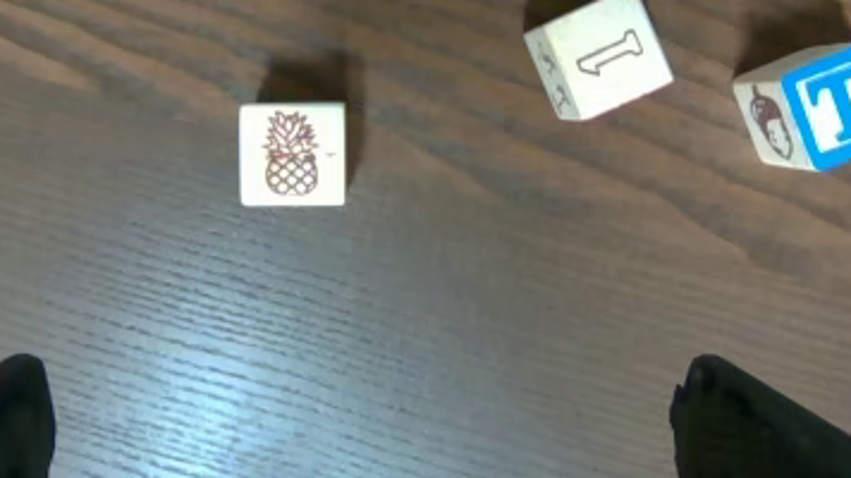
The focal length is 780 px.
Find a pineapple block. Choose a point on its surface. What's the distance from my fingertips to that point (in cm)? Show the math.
Where the fingertips would meet: pixel (348, 405), depth: about 9.5 cm
Pineapple block: pixel (290, 130), depth: about 22.4 cm
Ahead = object depth - fingertip depth = 22.4 - 9.5 = 12.9 cm
Right of the fingertips: about -1.8 cm
Down from the fingertips: about -3.4 cm
Distance = sqrt(ahead^2 + right^2 + down^2) = sqrt(12.9^2 + (-1.8)^2 + (-3.4)^2) = 13.5 cm
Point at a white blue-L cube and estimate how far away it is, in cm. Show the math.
Pixel: (821, 108)
Edges: (800, 54), (843, 162)
Apparent size = sqrt((843 - 800)^2 + (162 - 54)^2) = 116 px
True size: about 3.4 cm
Distance = focal length * true size / apparent size = 780 * 3.4 / 116 = 22.9 cm
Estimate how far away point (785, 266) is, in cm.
25.6
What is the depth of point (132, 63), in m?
0.255
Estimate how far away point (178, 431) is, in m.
0.258
